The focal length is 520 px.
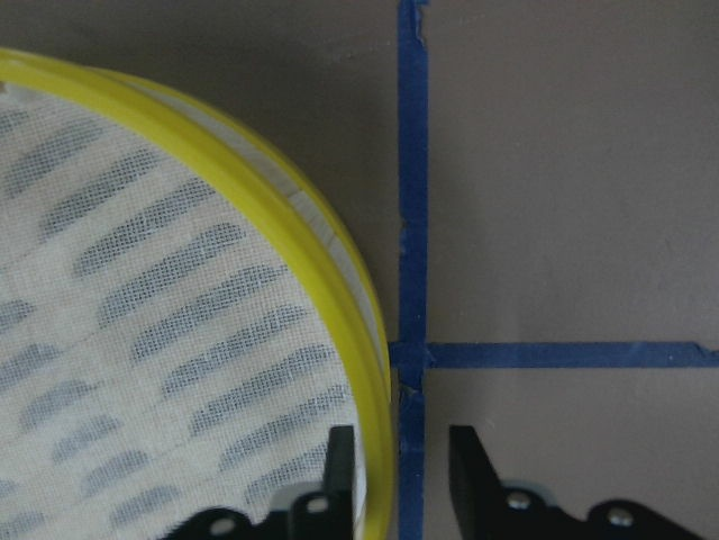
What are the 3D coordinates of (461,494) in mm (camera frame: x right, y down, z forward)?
(27, 59, 138)

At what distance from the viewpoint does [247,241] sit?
0.155 metres

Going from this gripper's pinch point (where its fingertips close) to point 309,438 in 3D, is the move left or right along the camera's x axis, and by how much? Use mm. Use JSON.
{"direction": "left", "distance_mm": 29}

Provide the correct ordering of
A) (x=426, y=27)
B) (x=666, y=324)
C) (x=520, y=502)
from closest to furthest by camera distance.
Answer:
(x=520, y=502)
(x=426, y=27)
(x=666, y=324)

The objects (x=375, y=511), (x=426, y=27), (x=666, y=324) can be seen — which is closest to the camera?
(x=375, y=511)

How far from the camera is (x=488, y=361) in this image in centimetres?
19.3

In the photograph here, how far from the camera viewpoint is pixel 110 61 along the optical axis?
0.172 meters

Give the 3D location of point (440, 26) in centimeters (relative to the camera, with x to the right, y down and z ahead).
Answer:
(2.5, -7.8, 16.6)

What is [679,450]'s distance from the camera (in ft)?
0.650

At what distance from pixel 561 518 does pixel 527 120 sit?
0.119 meters

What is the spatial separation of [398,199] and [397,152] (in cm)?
1.6

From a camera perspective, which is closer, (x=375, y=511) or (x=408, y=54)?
(x=375, y=511)

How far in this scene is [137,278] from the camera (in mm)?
161

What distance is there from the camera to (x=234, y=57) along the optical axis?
0.558ft

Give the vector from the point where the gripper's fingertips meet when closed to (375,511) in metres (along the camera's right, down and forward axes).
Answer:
(-0.008, 0.006, -0.021)

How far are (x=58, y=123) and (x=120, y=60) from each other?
1.45 inches

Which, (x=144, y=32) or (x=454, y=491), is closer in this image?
(x=454, y=491)

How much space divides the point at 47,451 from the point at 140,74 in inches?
5.18

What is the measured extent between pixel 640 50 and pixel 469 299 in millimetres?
97

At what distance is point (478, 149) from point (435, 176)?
0.65 inches

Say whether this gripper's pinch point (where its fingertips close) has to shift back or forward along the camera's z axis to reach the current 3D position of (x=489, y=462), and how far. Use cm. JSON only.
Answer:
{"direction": "back", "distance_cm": 2.6}

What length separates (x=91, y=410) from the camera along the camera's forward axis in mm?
174

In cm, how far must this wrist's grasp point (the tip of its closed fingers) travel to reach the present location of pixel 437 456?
4.9

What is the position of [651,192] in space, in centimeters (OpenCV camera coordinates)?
(9.8, -2.7, 17.6)

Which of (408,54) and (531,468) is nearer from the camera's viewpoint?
(408,54)

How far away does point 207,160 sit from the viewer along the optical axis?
0.116 m

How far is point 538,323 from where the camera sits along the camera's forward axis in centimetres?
18.9
